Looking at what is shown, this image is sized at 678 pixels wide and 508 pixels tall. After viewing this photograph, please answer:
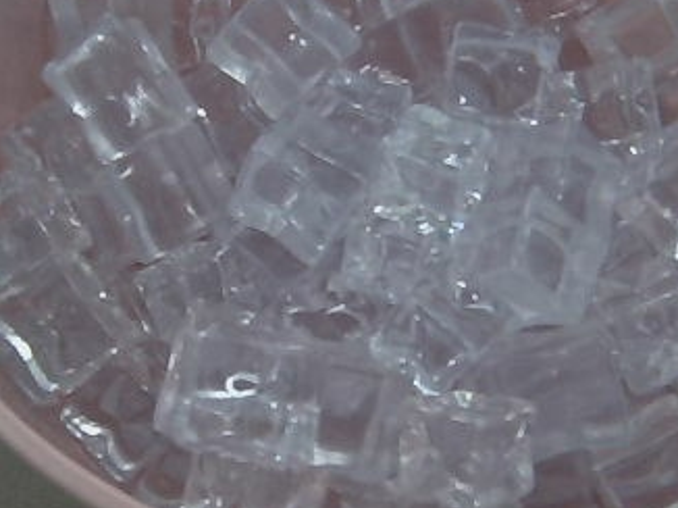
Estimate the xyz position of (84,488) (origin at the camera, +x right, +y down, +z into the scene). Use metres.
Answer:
(-0.035, 0.032, 0.129)

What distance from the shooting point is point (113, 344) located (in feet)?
0.595

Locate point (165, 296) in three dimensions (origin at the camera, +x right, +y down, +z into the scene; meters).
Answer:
(-0.035, 0.009, 0.192)

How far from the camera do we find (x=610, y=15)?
0.240m

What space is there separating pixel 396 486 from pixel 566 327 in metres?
0.047

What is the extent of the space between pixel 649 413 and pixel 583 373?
0.015 meters

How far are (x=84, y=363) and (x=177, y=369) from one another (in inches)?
0.82

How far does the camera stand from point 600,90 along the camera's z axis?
0.225 m

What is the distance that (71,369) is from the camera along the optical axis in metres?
0.175

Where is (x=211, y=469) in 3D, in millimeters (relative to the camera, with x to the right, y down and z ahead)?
(-22, 37, 164)

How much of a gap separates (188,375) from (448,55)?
109 millimetres

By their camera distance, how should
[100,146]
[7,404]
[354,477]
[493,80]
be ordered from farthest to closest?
[493,80], [100,146], [354,477], [7,404]

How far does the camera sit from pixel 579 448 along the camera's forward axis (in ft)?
0.591

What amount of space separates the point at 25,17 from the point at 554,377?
0.445ft

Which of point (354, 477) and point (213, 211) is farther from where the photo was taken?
point (213, 211)

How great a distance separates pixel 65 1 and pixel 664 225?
13.7 centimetres

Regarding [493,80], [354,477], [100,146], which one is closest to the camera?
[354,477]

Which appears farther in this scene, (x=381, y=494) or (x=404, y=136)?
(x=404, y=136)

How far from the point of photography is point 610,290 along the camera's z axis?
198 mm

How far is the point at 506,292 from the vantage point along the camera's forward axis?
0.626 feet

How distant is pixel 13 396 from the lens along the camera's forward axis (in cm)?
15.7

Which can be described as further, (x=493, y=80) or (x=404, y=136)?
(x=493, y=80)

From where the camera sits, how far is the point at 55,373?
0.173 m
